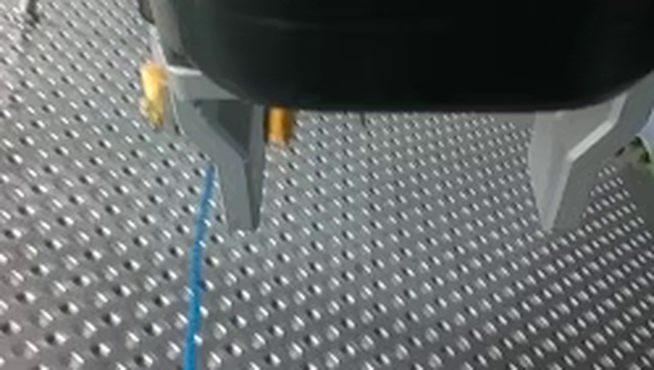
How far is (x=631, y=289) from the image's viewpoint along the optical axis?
1.904 ft

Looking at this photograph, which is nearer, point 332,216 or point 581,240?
point 332,216

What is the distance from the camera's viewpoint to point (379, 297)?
1.537 ft

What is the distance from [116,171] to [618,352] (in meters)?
0.332

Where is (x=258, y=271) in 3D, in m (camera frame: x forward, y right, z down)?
(0.450, -0.038, 0.049)

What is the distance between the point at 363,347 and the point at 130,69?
0.913 feet

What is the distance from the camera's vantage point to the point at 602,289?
56.3 cm

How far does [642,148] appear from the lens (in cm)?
81.1

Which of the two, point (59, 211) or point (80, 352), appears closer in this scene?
point (80, 352)

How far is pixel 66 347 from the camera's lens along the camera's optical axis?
36.4cm

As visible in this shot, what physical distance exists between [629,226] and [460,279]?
0.219m

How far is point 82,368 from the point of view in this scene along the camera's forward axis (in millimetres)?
357

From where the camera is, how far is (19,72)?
1.734 feet

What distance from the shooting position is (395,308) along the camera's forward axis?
0.466 meters

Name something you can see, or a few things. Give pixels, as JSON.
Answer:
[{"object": "blue cable", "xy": [193, 326]}]

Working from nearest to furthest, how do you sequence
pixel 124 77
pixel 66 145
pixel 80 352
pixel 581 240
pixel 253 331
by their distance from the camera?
pixel 80 352 → pixel 253 331 → pixel 66 145 → pixel 124 77 → pixel 581 240

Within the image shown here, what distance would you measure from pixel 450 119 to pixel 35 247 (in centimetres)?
40.4

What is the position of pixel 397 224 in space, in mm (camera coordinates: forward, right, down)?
(540, 48, 27)
